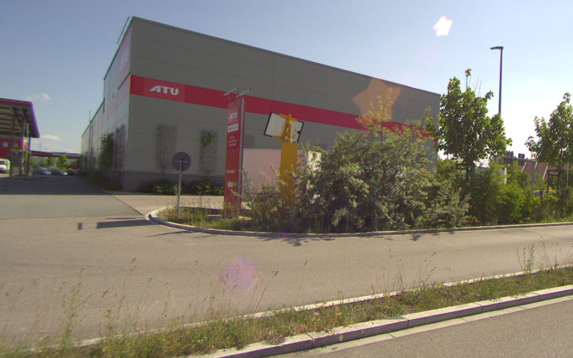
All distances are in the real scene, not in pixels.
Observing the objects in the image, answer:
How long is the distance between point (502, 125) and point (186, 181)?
1725 centimetres

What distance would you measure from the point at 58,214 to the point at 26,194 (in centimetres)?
822

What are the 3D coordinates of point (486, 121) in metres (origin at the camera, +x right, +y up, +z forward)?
(7.33, 2.02, 13.93)

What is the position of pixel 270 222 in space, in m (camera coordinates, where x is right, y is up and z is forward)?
(-0.40, -1.11, 10.59)

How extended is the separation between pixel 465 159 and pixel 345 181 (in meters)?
5.29

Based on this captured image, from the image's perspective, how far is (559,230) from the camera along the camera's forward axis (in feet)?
36.7

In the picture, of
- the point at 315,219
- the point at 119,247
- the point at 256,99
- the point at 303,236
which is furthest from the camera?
the point at 256,99

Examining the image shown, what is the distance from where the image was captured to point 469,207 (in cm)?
1351

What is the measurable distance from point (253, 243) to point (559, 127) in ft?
53.6

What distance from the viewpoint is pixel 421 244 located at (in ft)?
28.4

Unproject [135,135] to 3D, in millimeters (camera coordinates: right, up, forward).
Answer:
(-8206, 2302, 22671)

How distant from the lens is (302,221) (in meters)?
10.7

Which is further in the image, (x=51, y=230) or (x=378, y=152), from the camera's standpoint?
(x=378, y=152)

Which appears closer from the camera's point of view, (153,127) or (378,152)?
(378,152)

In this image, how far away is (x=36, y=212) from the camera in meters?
12.1

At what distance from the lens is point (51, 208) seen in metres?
13.4

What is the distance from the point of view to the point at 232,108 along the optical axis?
41.4 feet

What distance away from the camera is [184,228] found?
10.1m

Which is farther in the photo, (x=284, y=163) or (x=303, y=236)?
(x=284, y=163)

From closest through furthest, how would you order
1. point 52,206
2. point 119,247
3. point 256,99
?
point 119,247, point 52,206, point 256,99

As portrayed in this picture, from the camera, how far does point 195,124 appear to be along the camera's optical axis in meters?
24.2

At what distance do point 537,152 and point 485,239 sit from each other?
457 inches

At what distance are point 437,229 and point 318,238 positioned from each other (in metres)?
3.89
